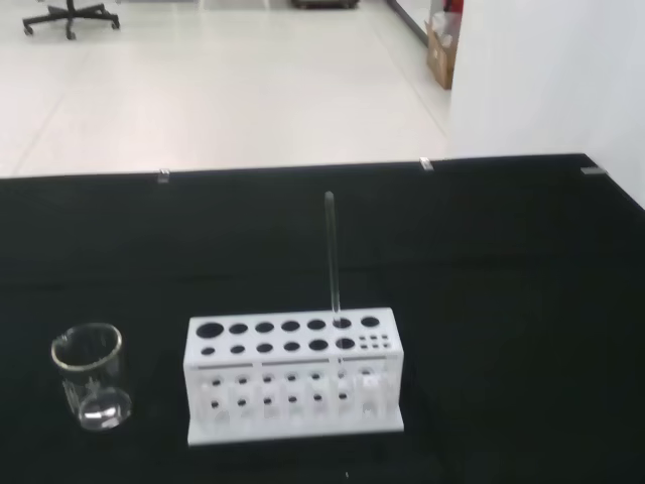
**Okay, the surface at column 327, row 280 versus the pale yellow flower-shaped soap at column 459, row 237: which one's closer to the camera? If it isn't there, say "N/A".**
N/A

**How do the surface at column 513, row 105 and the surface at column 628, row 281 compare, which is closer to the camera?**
The surface at column 628, row 281

